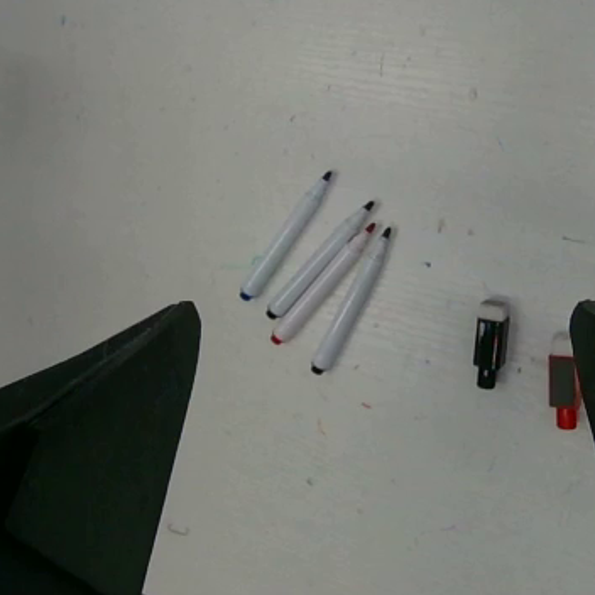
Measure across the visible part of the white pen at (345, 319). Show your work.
Actual size ~ 8.7 cm
Edge pixels: (317, 374), (391, 230)
Apparent size = sqrt((391 - 317)**2 + (374 - 230)**2) = 162 px
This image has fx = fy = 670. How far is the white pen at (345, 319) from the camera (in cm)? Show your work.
Distance from the camera = focal length * actual size / apparent size = 670 * 8.7 / 162 = 36.0 cm
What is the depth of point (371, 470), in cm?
34.4
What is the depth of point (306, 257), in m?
0.356
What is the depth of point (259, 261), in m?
0.369
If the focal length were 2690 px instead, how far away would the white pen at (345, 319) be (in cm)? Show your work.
Distance from the camera = focal length * actual size / apparent size = 2690 * 8.7 / 162 = 144.5 cm
